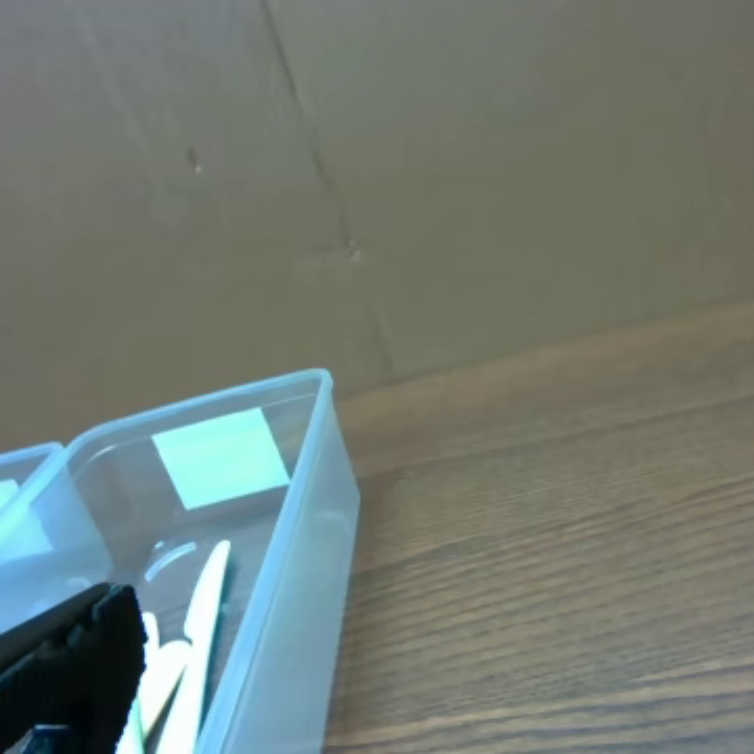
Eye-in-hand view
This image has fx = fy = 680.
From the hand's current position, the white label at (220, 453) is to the left.
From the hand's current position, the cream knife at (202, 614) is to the left.
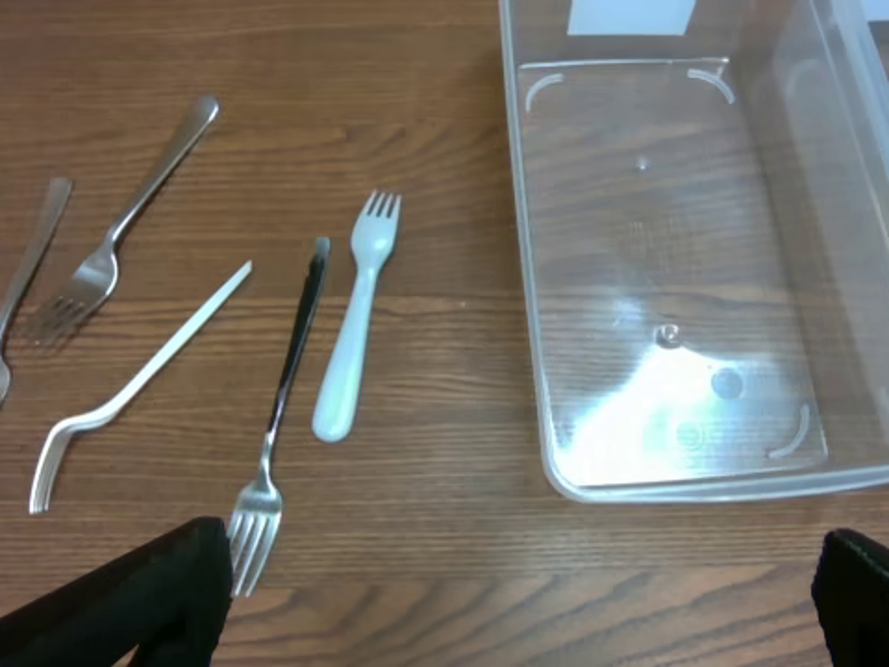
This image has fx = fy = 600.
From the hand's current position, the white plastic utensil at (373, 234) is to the left.
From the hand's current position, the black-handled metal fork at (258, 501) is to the left.
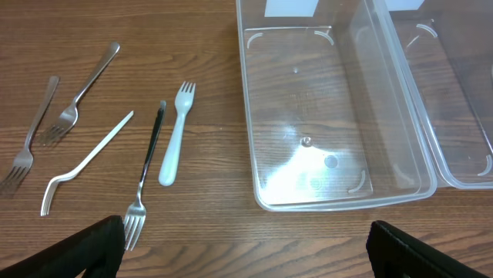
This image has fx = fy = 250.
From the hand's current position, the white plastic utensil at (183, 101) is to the left.
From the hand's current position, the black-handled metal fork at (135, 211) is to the left.
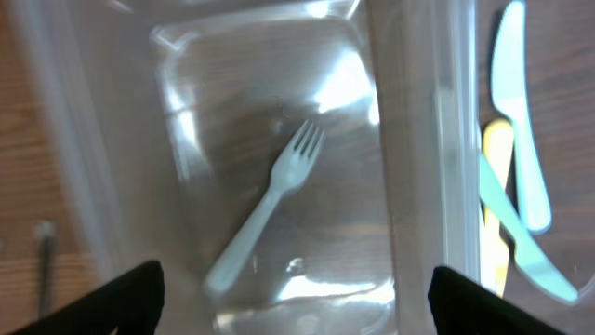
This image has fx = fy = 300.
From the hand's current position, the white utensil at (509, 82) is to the right.
